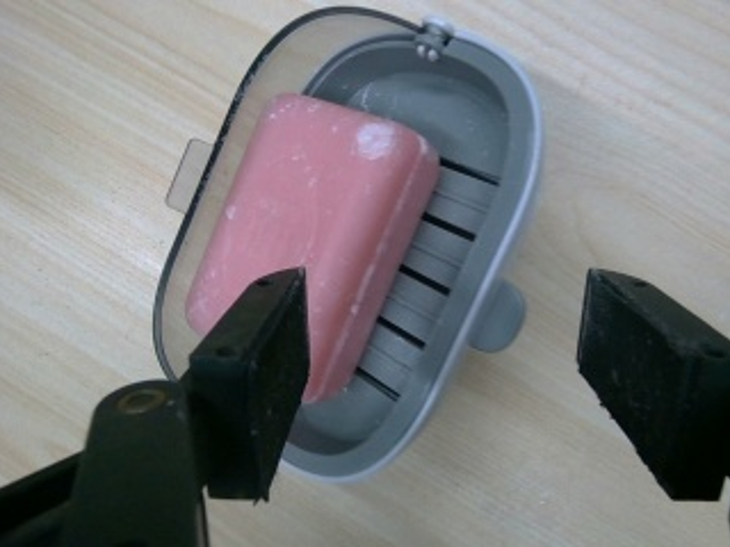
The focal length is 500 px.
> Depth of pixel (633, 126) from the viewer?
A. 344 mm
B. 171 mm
B
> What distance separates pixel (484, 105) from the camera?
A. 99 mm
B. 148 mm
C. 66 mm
B
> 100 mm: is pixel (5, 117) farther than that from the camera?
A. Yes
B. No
A
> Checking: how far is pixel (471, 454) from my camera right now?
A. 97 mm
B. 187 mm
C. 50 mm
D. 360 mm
B
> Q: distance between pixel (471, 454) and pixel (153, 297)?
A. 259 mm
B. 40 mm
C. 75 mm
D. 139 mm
D
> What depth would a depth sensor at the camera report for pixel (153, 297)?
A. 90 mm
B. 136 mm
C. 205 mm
C
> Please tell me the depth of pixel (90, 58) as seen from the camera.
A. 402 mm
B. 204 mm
B
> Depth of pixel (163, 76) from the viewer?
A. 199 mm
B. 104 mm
A
